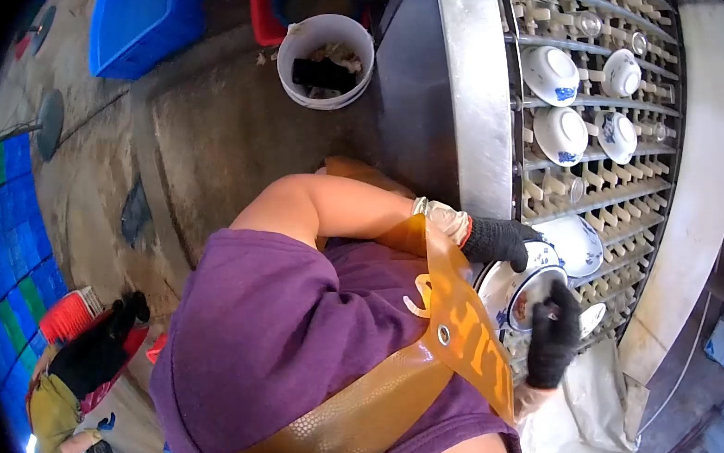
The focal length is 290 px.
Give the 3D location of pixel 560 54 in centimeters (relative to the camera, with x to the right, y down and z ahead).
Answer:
(28.7, -26.9, 29.5)

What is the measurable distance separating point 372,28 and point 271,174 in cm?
77.7

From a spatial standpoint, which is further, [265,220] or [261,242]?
[265,220]

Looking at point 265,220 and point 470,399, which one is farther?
point 265,220

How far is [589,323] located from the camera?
22.33 inches

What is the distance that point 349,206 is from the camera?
0.32 m

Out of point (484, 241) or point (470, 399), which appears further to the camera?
point (484, 241)

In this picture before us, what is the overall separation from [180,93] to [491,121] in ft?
4.54

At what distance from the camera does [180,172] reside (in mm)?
1178

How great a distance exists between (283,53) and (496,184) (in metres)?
0.76

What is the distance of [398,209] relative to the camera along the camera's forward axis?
0.33 m

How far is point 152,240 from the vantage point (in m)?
1.23

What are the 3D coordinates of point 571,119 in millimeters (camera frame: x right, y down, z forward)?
(320, -174, 335)

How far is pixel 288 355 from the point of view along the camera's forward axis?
115 mm

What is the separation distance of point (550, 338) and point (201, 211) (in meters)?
1.44

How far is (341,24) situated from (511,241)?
0.86m

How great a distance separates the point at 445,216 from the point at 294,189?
0.567ft

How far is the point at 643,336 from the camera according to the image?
1.688 feet

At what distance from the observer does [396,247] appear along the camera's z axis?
1.115ft

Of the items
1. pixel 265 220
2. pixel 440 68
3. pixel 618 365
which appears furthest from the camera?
pixel 618 365

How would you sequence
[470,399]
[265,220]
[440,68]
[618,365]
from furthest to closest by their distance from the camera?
[618,365] > [440,68] > [265,220] > [470,399]

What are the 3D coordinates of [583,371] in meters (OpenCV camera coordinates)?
(0.703, 0.478, 0.626)

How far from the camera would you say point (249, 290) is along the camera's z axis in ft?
0.47
